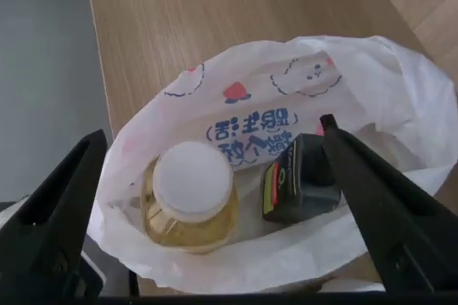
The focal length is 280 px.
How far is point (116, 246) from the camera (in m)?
0.227
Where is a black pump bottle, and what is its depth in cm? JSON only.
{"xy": [300, 177], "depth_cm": 20.7}
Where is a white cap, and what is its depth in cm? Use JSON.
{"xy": [188, 196], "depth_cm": 12.5}
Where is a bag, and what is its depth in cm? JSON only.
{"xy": [277, 93], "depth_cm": 30.5}
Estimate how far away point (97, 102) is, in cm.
113.1
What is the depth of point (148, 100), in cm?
33.8
